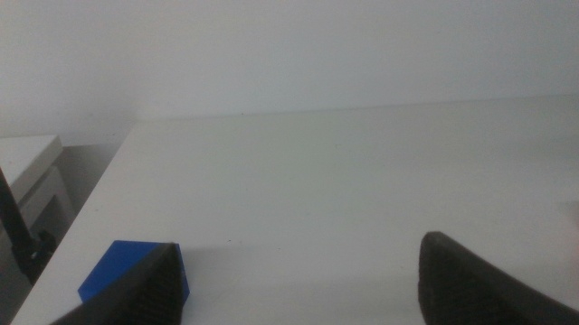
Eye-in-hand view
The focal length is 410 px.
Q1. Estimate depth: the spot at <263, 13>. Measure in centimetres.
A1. Roughly 57.5 centimetres.

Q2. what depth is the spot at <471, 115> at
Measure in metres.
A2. 0.600 metres.

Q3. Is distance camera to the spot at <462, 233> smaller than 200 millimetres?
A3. nope

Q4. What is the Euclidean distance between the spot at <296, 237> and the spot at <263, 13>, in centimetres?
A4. I get 34.4 centimetres.

